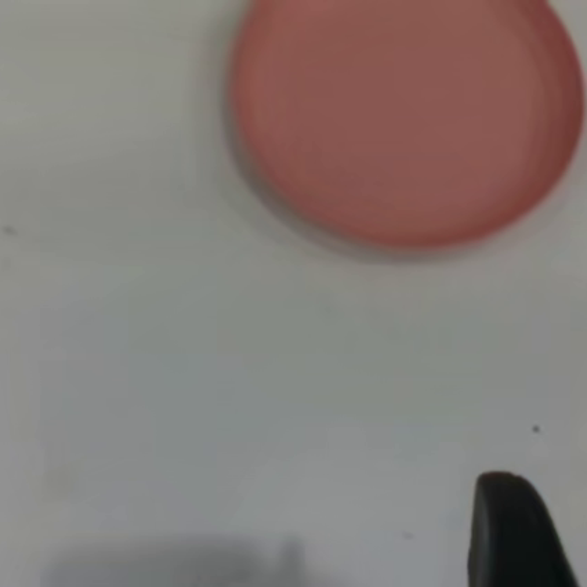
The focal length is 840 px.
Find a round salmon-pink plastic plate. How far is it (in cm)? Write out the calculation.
Position in the image: (405, 116)
Endpoints: (232, 124), (583, 124)
Apparent size = 583 − 232 = 351 px
True size ≈ 20.3 cm
Distance from the camera = focal length × true size / apparent size = 840 × 20.3 / 351 = 48.6 cm
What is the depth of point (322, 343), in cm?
45.8
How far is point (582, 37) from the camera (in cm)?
52.0
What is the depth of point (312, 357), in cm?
45.5
